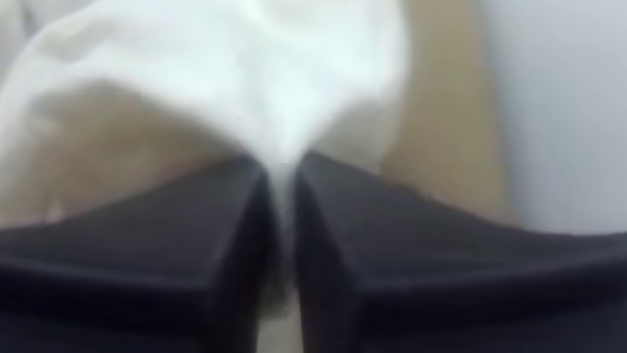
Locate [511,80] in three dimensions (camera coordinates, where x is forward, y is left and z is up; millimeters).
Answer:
(688, -282, 125)

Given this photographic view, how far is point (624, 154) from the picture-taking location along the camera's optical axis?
0.560 meters

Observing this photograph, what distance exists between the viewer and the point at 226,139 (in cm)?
10.3

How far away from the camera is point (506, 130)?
2.282 feet

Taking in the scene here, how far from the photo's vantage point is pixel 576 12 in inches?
23.63

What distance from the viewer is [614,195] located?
1.878ft

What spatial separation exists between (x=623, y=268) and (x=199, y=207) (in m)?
0.051

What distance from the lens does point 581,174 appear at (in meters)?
0.608

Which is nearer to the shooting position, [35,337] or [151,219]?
[35,337]

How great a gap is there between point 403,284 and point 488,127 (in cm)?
51.2

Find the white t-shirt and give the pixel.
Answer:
(166, 5)

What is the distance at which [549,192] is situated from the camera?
64.5 cm

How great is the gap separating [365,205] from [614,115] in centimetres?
62.5

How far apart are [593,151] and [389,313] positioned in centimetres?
65.3

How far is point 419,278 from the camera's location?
1.65 inches

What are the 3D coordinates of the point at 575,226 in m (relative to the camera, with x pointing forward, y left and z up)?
(0.614, -0.338, -0.085)
